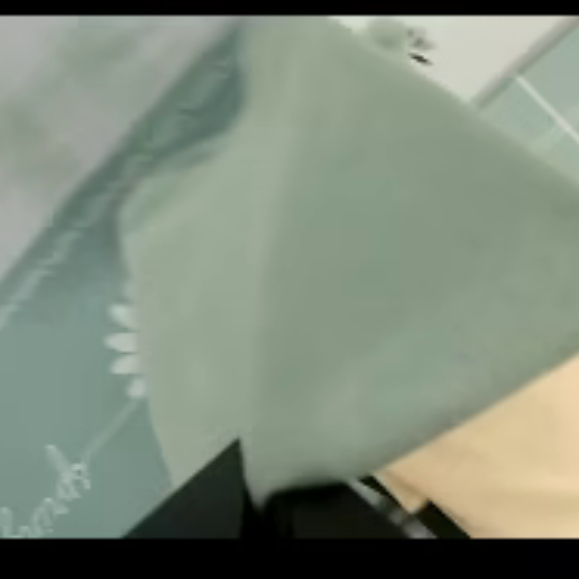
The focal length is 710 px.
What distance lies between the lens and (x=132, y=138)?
495 mm

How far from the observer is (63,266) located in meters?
0.518

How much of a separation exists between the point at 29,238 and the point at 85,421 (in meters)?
0.142

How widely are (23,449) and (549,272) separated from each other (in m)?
0.480

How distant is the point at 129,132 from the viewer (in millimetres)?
497

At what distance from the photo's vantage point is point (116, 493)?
53.1 centimetres

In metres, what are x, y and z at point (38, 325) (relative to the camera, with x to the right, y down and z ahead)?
(-0.187, 0.027, 0.524)

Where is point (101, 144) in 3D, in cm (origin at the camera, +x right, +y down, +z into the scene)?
(-13.2, -10.2, 49.9)

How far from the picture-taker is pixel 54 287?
0.520 metres

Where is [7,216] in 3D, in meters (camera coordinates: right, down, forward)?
(-0.205, -0.053, 0.513)

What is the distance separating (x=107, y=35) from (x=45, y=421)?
282 millimetres

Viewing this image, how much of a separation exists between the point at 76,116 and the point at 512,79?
0.966 ft

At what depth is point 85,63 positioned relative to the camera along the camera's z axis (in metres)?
0.488

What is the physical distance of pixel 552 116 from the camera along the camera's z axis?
0.481m

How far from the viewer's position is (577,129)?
48.0cm

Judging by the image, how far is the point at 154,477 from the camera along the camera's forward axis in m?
0.528

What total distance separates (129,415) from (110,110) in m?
0.220

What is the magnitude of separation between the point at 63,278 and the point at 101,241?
4.4 centimetres
